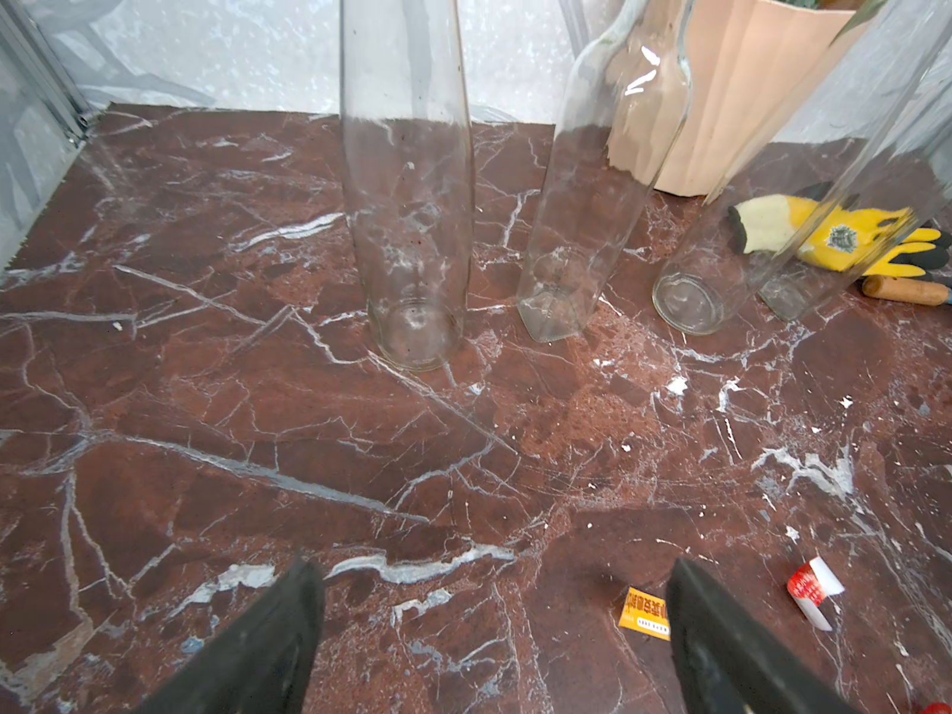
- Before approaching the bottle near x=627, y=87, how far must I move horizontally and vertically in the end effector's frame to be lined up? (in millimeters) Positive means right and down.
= [66, -109]
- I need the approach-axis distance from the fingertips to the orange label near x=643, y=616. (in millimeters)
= 89
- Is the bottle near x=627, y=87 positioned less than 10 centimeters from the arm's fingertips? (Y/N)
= N
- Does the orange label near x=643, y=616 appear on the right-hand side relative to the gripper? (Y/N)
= Y
